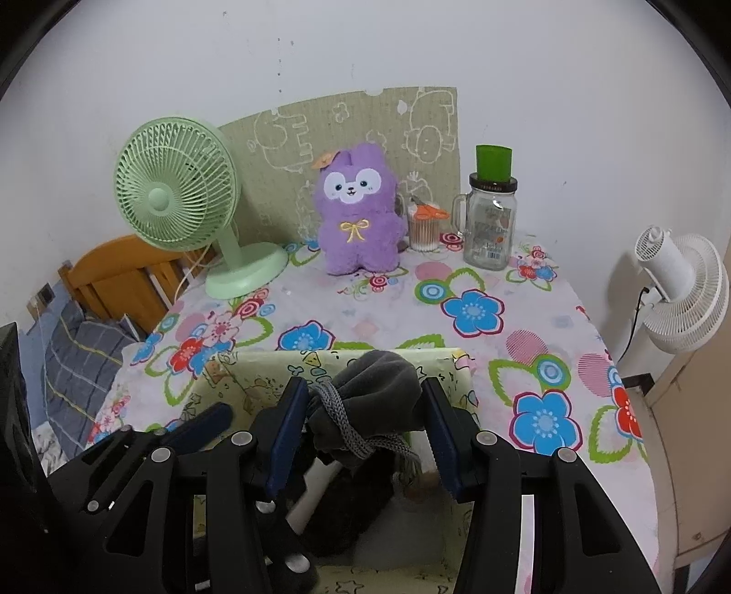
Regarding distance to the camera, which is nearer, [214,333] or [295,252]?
[214,333]

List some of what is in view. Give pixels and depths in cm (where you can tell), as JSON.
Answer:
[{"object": "white fan", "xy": [680, 292]}, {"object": "grey drawstring pouch", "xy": [375, 389], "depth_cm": 11.2}]

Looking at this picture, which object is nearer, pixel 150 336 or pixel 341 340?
pixel 341 340

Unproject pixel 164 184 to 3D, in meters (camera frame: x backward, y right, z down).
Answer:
(-0.271, -0.260, -0.167)

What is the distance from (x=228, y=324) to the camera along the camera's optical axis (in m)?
0.396

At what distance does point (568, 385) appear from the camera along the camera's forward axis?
0.235 m

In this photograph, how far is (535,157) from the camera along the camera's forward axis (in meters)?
0.392

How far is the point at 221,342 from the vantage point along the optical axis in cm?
36.4

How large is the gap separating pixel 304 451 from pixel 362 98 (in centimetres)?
50.1

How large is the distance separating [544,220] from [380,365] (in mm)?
546

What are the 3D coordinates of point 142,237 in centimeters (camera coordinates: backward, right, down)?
(-34.1, -35.8, -12.2)

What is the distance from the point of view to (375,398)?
104 mm

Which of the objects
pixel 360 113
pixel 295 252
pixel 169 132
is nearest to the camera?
pixel 169 132

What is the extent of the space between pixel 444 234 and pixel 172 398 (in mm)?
526

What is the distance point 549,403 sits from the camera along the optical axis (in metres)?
0.227

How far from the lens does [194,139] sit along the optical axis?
255 mm

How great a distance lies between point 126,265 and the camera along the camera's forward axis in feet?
2.020

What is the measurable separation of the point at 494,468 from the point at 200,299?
0.529 metres
